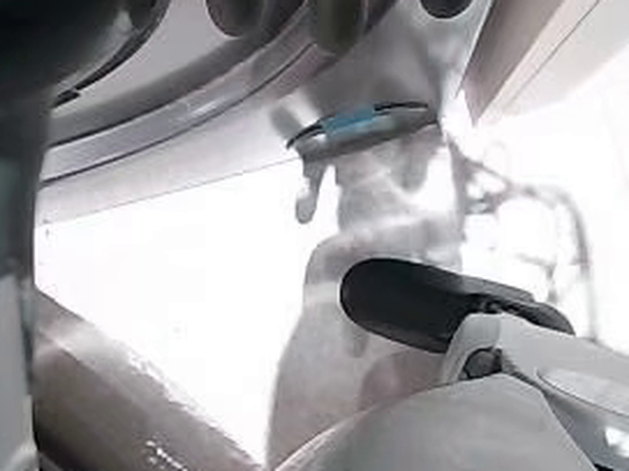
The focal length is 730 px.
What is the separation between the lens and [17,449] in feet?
0.266

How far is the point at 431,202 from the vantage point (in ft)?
2.066

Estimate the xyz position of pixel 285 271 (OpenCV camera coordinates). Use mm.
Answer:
(-26, 31, 640)

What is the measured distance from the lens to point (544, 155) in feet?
2.040

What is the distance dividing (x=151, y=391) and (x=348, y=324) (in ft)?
0.611

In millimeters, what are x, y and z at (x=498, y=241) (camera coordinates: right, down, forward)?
(151, 4, 625)

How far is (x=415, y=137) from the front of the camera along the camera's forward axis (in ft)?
2.071

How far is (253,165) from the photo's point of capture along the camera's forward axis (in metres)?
0.623

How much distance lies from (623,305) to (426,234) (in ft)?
0.534

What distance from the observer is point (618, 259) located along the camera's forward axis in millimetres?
618

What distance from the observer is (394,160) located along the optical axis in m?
0.633

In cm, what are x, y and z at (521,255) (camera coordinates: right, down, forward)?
(16.9, 1.6, 62.3)

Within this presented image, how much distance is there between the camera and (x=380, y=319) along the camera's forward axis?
60.8 cm

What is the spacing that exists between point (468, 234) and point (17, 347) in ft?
1.886

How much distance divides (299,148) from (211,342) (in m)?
0.191

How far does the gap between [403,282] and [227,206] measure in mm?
168

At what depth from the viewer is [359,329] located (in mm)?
634
